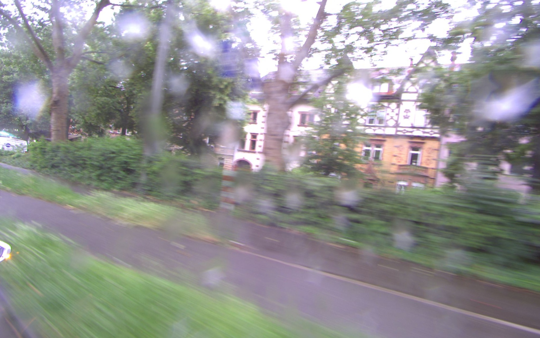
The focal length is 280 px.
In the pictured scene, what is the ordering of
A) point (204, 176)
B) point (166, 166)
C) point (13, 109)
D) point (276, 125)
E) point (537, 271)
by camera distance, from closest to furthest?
1. point (537, 271)
2. point (276, 125)
3. point (204, 176)
4. point (166, 166)
5. point (13, 109)

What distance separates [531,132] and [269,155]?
1794cm

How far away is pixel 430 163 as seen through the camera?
26974 mm

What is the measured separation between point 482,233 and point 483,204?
1.59 ft

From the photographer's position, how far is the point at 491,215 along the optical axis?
193 inches

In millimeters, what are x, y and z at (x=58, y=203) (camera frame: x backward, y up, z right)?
(-6931, -646, -5301)

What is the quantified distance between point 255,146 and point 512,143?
26.9 metres

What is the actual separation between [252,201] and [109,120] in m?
26.7

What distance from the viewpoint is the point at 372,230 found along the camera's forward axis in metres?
6.11

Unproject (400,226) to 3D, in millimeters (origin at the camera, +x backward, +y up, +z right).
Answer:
(-5494, -946, 2570)

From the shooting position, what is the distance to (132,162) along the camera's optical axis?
1013cm

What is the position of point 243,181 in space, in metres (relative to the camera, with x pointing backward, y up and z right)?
(-8.07, -0.15, -0.80)

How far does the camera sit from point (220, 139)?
26.5 m

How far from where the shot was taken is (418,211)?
5.21 meters

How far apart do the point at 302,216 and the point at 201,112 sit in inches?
665

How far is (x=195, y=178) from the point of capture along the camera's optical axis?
915 centimetres

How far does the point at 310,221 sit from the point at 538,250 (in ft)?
14.2

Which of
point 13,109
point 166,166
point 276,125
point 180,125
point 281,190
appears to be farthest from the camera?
point 13,109

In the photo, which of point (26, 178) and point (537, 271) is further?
point (26, 178)

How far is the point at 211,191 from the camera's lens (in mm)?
8519

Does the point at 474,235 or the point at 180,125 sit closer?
the point at 474,235

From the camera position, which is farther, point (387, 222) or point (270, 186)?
point (270, 186)

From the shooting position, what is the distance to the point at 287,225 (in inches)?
261
